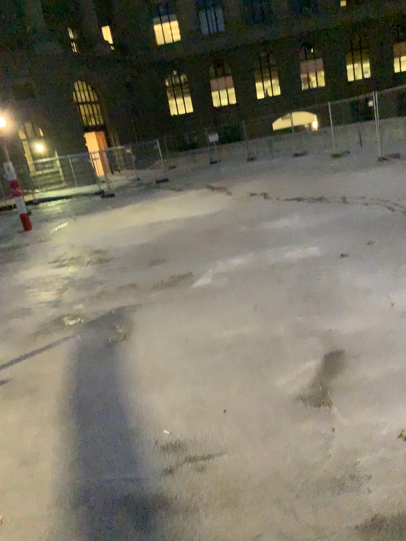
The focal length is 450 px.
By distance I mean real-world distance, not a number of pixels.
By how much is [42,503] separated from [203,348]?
5.51ft

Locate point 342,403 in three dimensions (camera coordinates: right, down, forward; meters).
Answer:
(0.83, 0.83, 2.67)

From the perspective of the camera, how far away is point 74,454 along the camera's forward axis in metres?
2.68

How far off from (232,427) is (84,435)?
94 cm

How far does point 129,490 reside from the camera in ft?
7.72

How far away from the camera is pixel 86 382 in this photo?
3451mm

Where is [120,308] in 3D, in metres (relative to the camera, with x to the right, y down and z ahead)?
(-0.90, 0.49, 4.97)

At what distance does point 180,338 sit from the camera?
3977 millimetres

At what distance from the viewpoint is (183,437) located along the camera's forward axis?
2646 mm

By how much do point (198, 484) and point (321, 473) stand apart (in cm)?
62

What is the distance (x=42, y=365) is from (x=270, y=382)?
202 centimetres

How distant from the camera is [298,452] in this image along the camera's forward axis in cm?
238

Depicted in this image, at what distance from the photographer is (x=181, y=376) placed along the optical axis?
3318mm

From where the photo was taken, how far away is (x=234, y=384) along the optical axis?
310cm

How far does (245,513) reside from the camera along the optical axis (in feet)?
6.90

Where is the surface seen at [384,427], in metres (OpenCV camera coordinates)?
(0.98, 0.87, 2.42)
